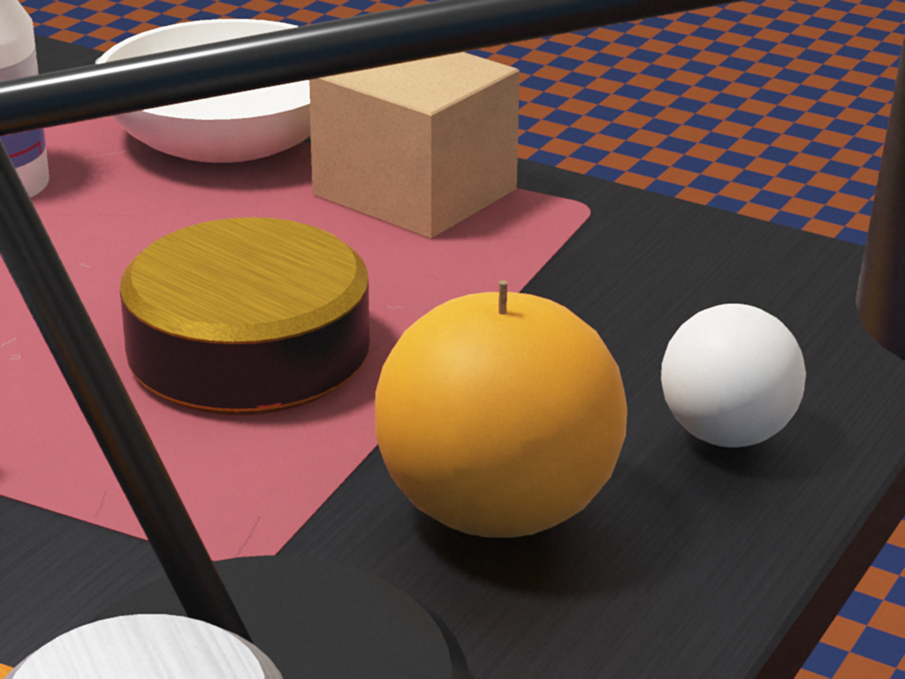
Question: The can at (246, 315): less than 1.1 m from camera?
Answer: Yes

Question: The ball at (733, 376): less than 1 m from camera?
Answer: Yes

Question: The box at (416, 140): less than 1.3 m from camera?
Answer: Yes

Question: The surface at (536, 346): less than 0.24 m from camera?
Answer: No

